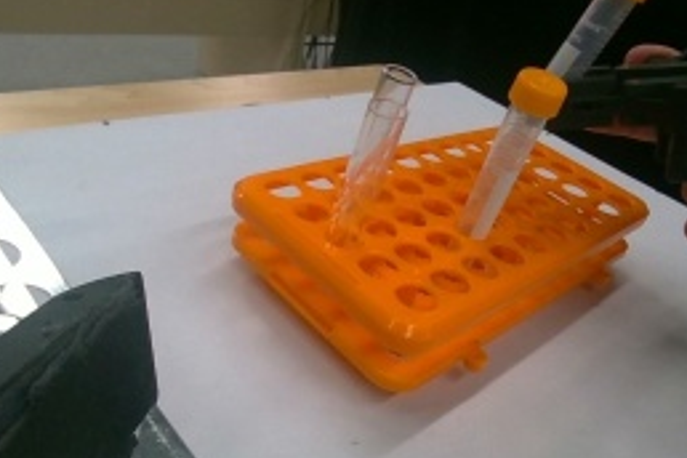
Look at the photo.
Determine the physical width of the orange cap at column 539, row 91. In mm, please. Probably around 20 mm.
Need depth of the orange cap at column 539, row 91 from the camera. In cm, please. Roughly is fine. I'd say 23 cm.
